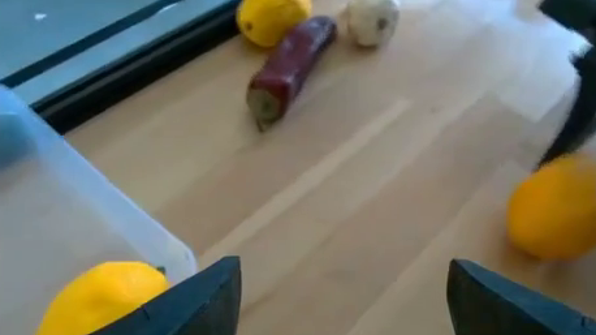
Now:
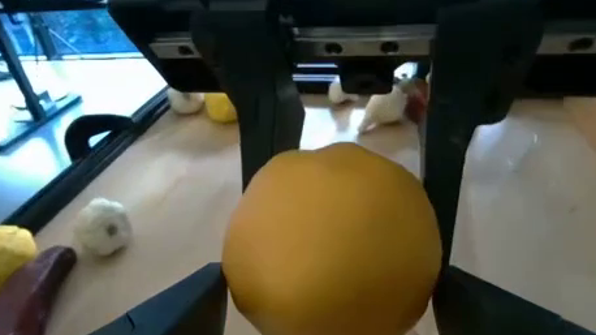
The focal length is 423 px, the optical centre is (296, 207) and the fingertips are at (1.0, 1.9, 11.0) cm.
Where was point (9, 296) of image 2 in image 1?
[289, 45]
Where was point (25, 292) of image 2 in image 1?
[305, 48]
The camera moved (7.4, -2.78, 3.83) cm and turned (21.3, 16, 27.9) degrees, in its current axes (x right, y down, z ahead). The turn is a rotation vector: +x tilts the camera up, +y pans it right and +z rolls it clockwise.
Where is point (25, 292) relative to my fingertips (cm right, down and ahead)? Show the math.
Match in image 1: (305, 48)
Lens distortion: small
Corrected for the turn = (305, 48) rotated by (-21.3, -16, -27.9) degrees = (153, 246)
Disparity in x = 153 - 25 = 128 px
Pixels from centre = 153 - 296 = -143 px
Depth = (focal length * move right - pixels from centre * move ahead) / disparity = (423 * 7.4 - (-143) * 3.83) / 128 = (3130.2 - (-547.69)) / 128 = 3677.89 / 128 = 28.7 cm
Right of the camera ≈ -18.6 cm
Down from the camera ≈ 5.9 cm
From the fingertips = (right, down, depth) - fingertips = (-18.6, 5.9, 28.7) - (1.0, 1.9, 11.0) = (-19.6, 4.0, 17.7) cm
If I closed now, would that point be between the fingertips? no
